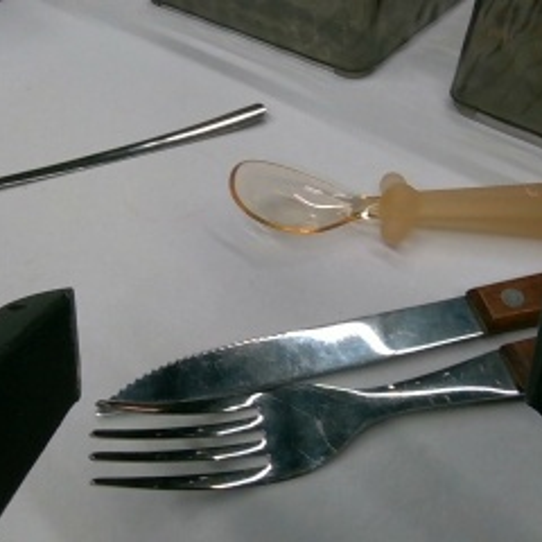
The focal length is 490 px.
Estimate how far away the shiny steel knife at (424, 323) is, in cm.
14.3
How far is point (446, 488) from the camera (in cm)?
11.3
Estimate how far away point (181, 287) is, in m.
0.156
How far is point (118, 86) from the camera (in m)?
0.230
